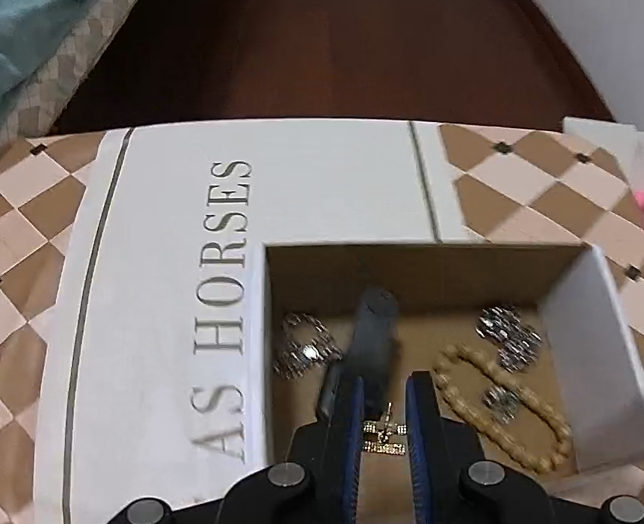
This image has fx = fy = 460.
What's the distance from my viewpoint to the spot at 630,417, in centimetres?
Roughly 17.8cm.
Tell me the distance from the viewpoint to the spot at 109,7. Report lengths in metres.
Its depth is about 0.493m.
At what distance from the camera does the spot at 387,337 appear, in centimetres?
Somewhere near 20.1cm.
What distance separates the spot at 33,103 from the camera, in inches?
I'd estimate 14.7in.
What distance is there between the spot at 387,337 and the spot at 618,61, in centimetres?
They're about 118.6cm apart.
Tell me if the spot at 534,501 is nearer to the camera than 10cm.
Yes.
